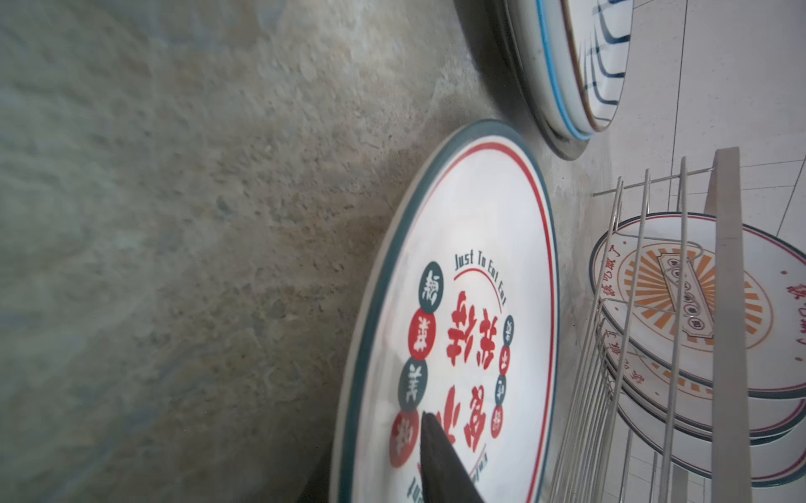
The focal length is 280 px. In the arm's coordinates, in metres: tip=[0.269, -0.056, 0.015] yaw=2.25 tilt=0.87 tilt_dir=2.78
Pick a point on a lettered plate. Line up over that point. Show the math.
Lettered plate: at (454, 344)
Going straight down, the gripper lands at: (386, 431)
Offset right in the image ≈ 0.042 m
Offset up in the image ≈ 0.017 m
Image right, in the arm's axes = (cos(yaw), sin(yaw)) = (cos(2.25), sin(2.25)) = (-0.628, 0.778)
Image up, in the arm's axes = (-sin(yaw), cos(yaw)) = (-0.778, -0.628)
Move = offset right × image right + offset up × image up = 0.042 × (-0.628, 0.778) + 0.017 × (-0.778, -0.628) = (-0.040, 0.022) m
New position = tip + move = (0.269, -0.056) + (-0.040, 0.022) = (0.229, -0.034) m
Distance to move = √((-0.040)² + 0.022²) = 0.046 m
Lined up before the move (within 0.02 m)? 0.046 ≥ 0.02, so no
